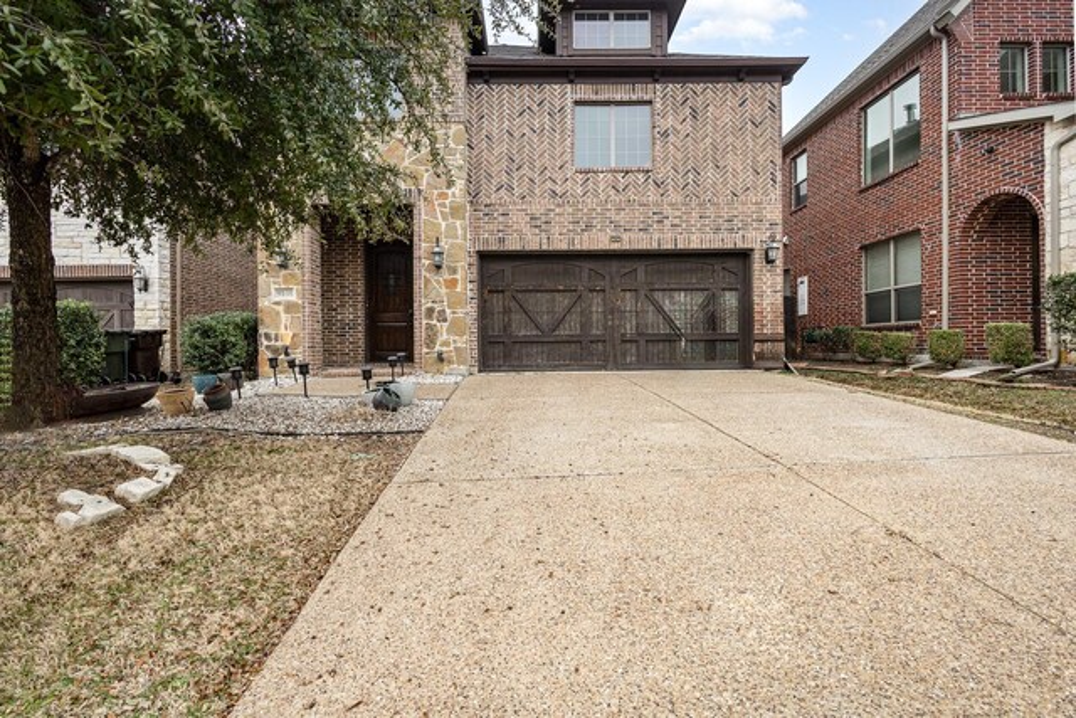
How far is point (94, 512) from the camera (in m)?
2.633
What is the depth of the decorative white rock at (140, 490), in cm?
285.2
